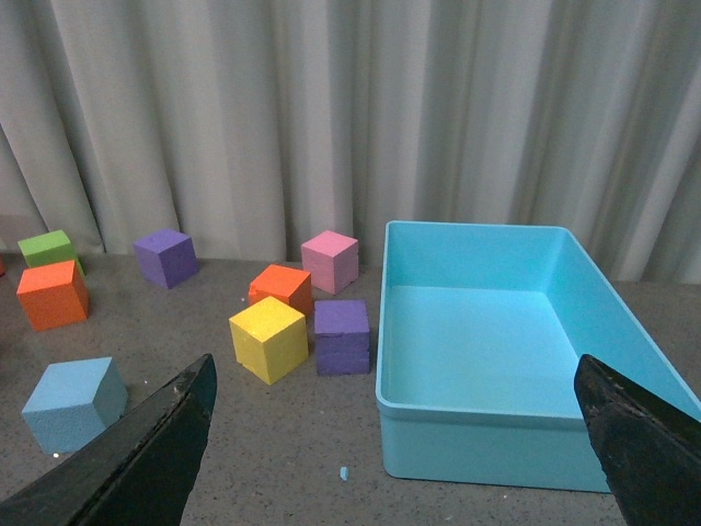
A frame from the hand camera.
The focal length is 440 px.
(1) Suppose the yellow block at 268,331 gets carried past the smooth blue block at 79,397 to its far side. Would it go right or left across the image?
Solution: Left.
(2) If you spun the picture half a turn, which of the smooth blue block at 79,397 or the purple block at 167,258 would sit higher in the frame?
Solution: The smooth blue block.
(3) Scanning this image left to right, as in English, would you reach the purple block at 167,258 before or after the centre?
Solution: Before.
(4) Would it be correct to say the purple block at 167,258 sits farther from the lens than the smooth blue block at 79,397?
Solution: Yes.
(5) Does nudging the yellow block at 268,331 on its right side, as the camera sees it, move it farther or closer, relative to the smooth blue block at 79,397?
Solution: Closer.
